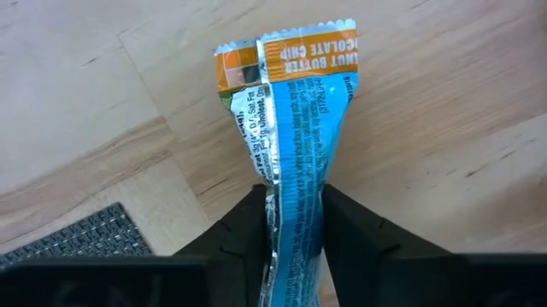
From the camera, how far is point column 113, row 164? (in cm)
Estimated at 11cm.

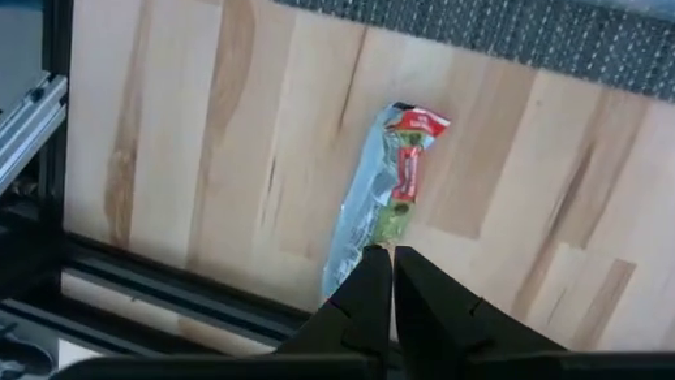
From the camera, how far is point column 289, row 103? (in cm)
Estimated at 25cm.

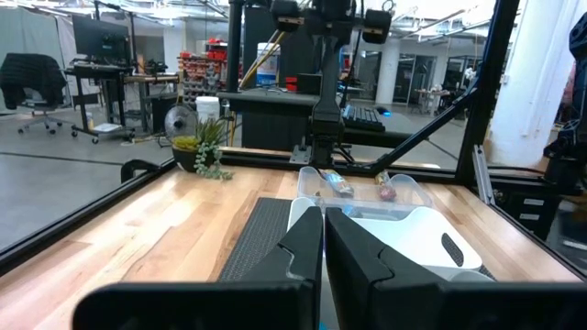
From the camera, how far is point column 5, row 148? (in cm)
Estimated at 318cm.

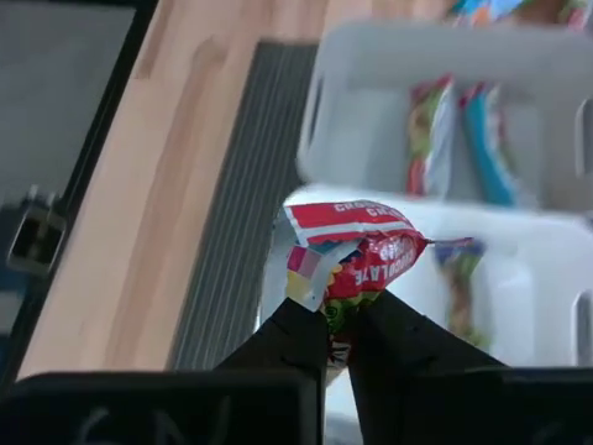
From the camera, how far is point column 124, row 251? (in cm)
Estimated at 35cm.

